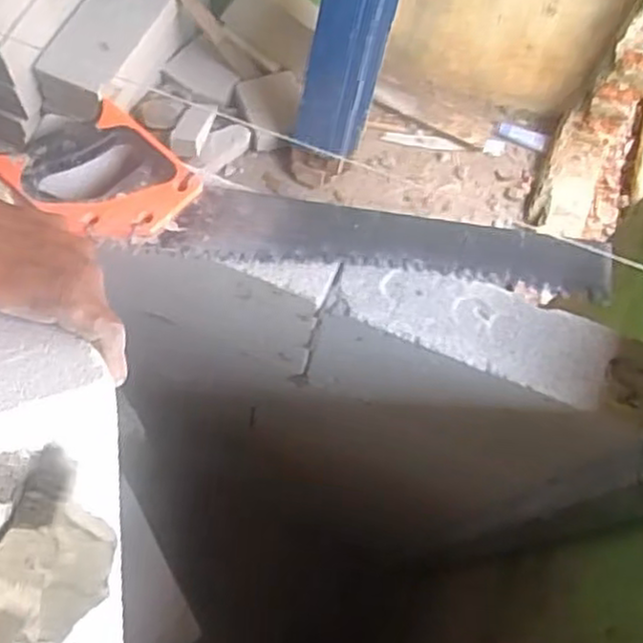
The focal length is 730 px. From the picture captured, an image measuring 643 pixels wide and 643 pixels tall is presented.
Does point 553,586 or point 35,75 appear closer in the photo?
point 553,586

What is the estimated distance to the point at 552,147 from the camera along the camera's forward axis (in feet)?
7.244

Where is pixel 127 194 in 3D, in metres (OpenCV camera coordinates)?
(-0.156, -0.102, 0.569)

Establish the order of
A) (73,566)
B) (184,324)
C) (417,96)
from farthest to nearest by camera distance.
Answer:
(417,96)
(184,324)
(73,566)

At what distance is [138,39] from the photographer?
6.168 feet

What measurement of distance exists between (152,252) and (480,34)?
180.3 cm

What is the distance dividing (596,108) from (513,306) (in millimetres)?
1666

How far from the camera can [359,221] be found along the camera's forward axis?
608mm

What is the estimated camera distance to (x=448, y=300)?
1.956 ft

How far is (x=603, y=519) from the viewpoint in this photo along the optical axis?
0.655 m

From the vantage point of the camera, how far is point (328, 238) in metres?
0.595

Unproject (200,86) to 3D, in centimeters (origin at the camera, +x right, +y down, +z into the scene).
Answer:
(-36.2, -70.2, 210.7)

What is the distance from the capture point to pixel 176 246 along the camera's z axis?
57.4 cm

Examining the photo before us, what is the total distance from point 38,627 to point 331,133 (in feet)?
5.508

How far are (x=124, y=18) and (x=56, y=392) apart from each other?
1871mm

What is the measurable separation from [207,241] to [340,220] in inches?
4.40

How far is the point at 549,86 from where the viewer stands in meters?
2.183

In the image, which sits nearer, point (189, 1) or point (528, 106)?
point (189, 1)

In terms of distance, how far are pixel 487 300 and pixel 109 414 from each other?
1.231 feet

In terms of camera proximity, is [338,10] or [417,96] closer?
[338,10]

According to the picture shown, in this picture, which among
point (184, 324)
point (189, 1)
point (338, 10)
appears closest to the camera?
point (184, 324)

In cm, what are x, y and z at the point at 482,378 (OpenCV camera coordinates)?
(12.1, 4.1, 58.7)

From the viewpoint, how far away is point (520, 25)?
2.013 meters
